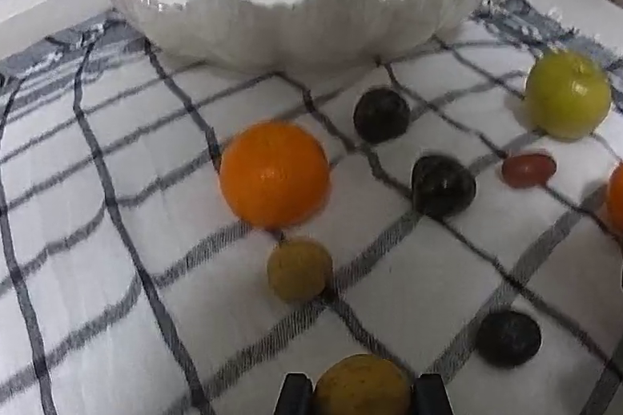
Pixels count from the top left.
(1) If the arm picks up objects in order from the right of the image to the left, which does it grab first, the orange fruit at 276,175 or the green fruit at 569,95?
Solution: the green fruit
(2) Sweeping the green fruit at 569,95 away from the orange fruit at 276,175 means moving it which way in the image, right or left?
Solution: right
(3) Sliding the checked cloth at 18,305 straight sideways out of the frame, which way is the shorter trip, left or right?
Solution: left
